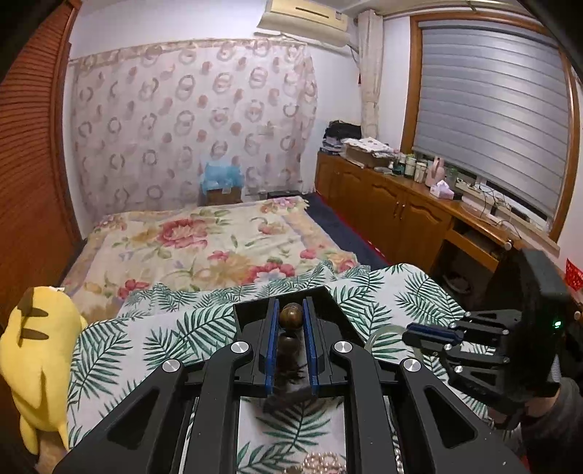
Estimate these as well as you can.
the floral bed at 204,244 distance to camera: 96 cm.
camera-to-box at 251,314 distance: 27 cm.
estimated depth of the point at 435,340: 16 cm.
